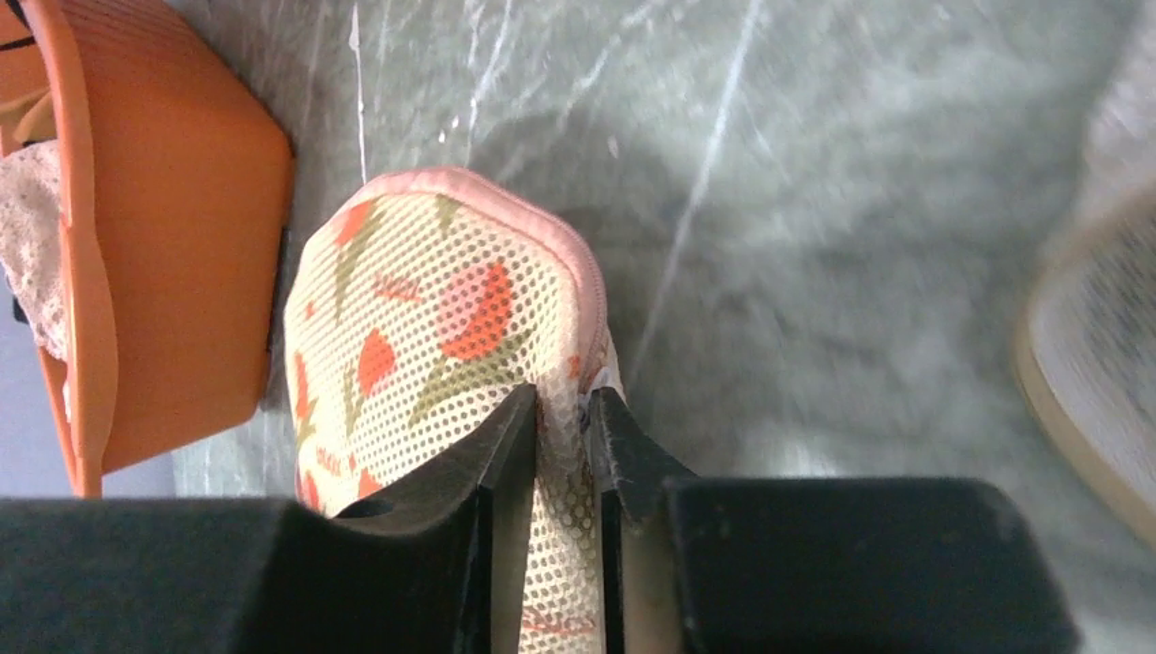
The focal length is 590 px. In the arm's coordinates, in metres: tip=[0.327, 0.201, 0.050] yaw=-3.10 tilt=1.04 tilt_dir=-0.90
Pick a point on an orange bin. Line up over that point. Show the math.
Orange bin: pixel (175, 146)
Going straight down, the gripper lands at: (660, 378)
Error right in the picture: about -0.230 m
Error up in the picture: about 0.091 m
Picture right, in the arm's axes = (cos(yaw), sin(yaw)) = (cos(-3.10), sin(-3.10)) = (-0.999, -0.042)
Picture up, in the arm's axes = (-sin(yaw), cos(yaw)) = (0.042, -0.999)
Move = error right * picture right + error up * picture up = -0.230 * (-0.999, -0.042) + 0.091 * (0.042, -0.999) = (0.234, -0.081) m
New position = tip + move = (0.327, 0.201) + (0.234, -0.081) = (0.561, 0.120) m
Distance to move = sqrt(0.234^2 + (-0.081)^2) = 0.248 m
Lined up before the move (within 0.02 m)? 0.248 >= 0.02, so no
